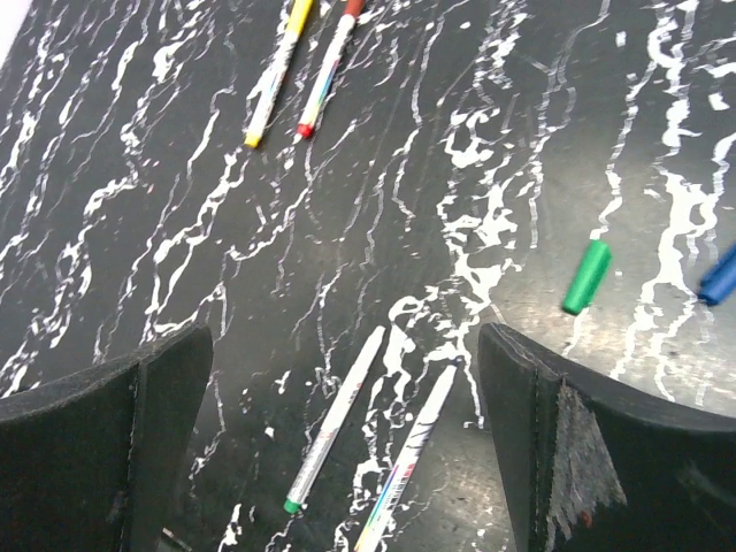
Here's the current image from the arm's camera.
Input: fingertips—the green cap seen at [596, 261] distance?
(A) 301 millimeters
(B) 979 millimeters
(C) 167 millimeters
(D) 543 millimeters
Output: (C) 167 millimeters
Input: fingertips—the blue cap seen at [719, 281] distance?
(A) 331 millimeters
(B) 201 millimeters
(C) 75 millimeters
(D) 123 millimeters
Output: (B) 201 millimeters
